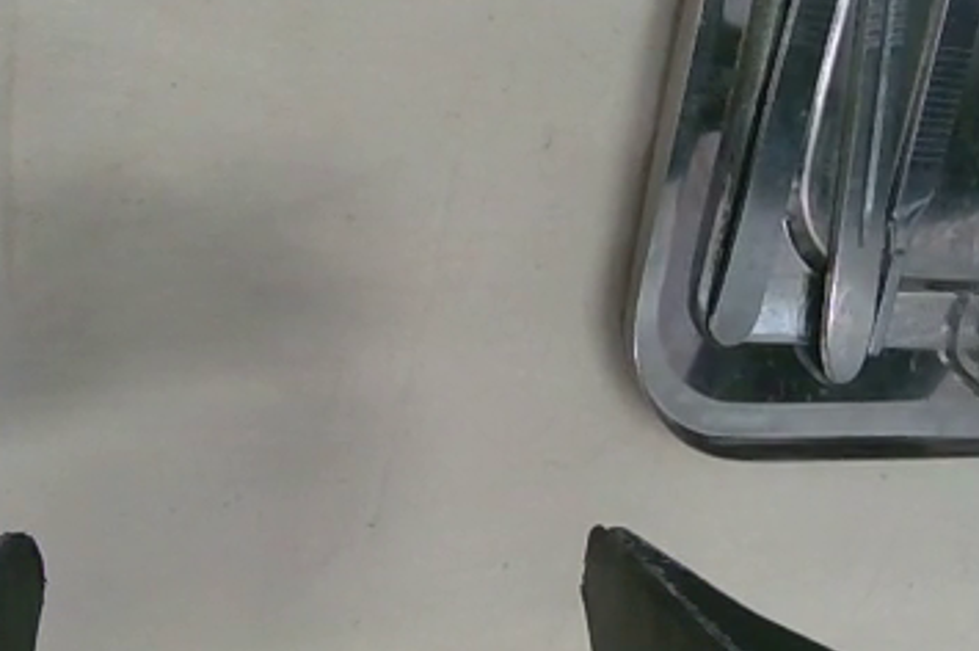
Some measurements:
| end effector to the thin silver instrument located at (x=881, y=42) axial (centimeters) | 10.4 |
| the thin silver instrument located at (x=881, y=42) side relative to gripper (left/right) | right |
